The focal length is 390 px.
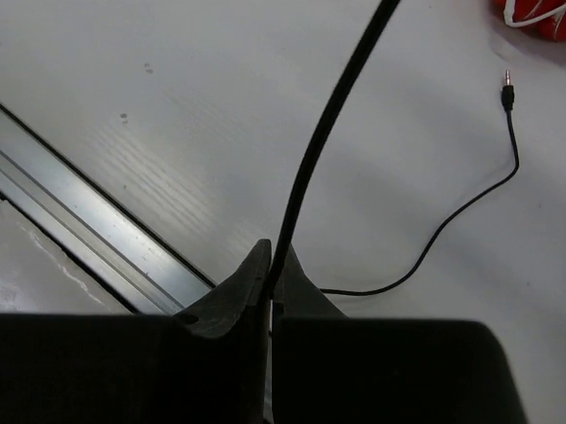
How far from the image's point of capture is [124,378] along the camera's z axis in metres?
0.031

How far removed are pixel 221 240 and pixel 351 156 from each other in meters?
0.109

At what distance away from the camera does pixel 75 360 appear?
0.104 feet

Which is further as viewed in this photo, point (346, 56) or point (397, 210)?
point (346, 56)

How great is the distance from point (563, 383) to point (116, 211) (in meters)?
0.314

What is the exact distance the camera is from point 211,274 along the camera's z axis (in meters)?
0.242

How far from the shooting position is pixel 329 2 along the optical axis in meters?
0.307

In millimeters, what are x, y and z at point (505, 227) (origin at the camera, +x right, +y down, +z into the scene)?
(163, 11, 276)

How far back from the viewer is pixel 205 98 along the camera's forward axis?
0.890 ft

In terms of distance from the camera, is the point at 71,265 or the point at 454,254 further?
the point at 454,254

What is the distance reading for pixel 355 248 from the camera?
0.258 metres

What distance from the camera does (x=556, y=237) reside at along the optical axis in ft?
0.918

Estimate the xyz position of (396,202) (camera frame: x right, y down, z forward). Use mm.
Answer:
(80, -7, 270)

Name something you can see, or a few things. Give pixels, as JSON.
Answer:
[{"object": "thin dark cable", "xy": [329, 116]}]

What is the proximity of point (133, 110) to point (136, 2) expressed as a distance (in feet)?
0.299

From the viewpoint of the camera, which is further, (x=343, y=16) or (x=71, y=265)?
(x=343, y=16)

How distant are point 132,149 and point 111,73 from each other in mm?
60

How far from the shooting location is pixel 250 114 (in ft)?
0.893
